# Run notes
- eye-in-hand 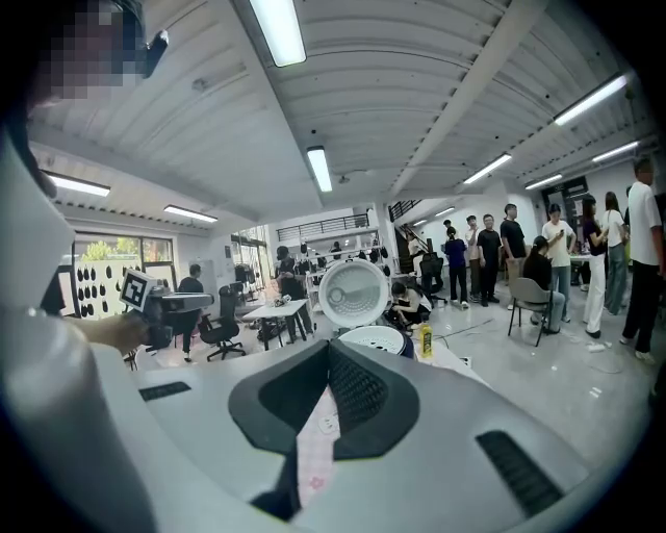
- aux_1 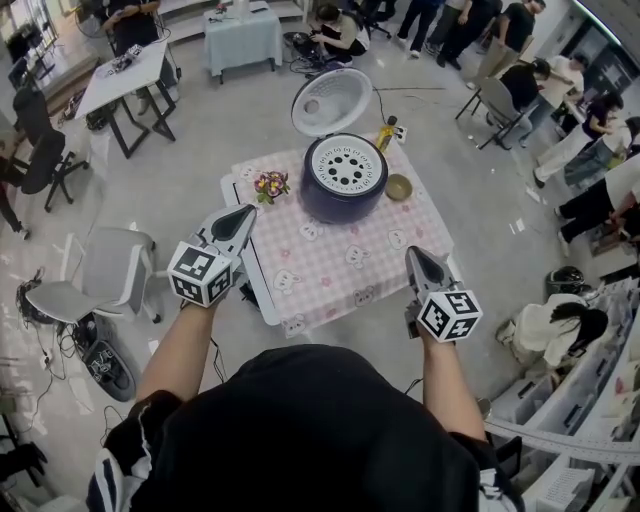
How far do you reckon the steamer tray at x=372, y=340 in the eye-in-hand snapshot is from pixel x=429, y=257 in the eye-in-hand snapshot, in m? roughly 2.98 metres
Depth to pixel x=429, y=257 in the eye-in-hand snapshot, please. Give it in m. roughly 2.85 metres
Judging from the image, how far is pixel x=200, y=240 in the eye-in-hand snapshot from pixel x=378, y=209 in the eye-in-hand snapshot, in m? roughly 4.94 metres
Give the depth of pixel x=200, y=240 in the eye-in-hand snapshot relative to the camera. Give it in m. roughly 3.56 metres
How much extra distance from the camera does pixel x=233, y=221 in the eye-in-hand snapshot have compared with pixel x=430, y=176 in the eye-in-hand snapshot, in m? roughly 0.87 metres
